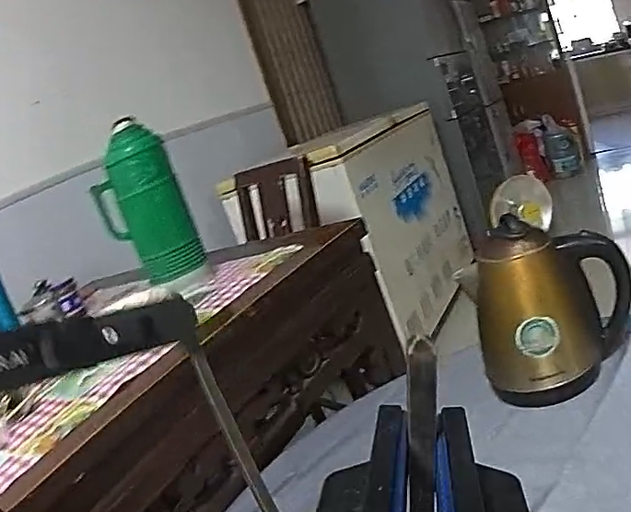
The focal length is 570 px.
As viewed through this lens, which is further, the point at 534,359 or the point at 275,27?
the point at 275,27

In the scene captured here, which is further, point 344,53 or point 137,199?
point 344,53

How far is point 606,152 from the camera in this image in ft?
13.661

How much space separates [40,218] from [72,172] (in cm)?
20.2

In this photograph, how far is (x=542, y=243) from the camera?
0.641 meters

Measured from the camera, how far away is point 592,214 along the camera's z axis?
9.754 feet

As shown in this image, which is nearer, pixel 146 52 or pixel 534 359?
pixel 534 359

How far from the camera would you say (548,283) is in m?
0.633

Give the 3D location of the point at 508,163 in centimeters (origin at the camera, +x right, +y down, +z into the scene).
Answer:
(131.8, -64.8, 370.7)

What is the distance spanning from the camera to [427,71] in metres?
2.878

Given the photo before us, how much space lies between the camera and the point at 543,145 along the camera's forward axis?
402.6 cm

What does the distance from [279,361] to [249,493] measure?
0.708ft

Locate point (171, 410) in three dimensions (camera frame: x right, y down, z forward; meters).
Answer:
(-0.183, 0.188, 0.673)

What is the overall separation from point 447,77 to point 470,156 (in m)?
0.452

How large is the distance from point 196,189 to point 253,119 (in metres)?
0.555

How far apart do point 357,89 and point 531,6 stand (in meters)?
2.102

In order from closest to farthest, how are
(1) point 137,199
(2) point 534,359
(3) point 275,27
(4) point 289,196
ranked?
(2) point 534,359, (1) point 137,199, (4) point 289,196, (3) point 275,27

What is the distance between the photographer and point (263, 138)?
2607mm

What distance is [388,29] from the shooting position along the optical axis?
2.888 metres

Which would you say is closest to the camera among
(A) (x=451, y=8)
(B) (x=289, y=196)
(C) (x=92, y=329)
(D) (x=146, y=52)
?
(C) (x=92, y=329)

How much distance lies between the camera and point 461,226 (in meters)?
2.801

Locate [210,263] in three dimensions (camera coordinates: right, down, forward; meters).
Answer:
(-0.226, 0.016, 1.200)

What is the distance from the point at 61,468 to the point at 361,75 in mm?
2853
